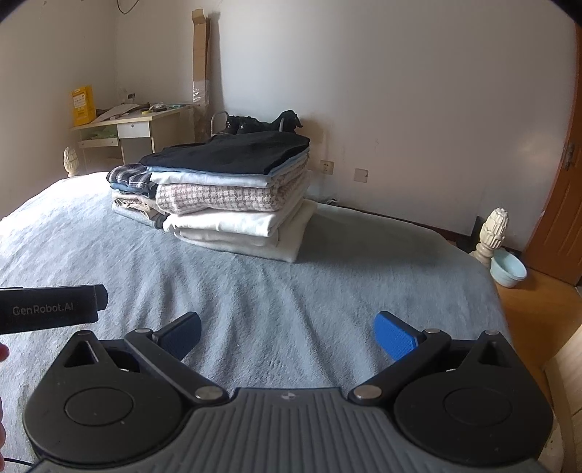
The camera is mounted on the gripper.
| which nearer the spot at (327, 68) vs the spot at (298, 128) | spot at (327, 68) |
| which nearer the spot at (521, 230) vs the spot at (315, 46) | spot at (315, 46) |
| viewer distance to the spot at (197, 26) (m) | 1.1 |
| camera depth of the spot at (120, 114) (m) | 1.3 |
| the spot at (417, 95) depth (m) | 1.2 |
| distance the spot at (120, 114) to the spot at (197, 26) (m) | 0.7 |
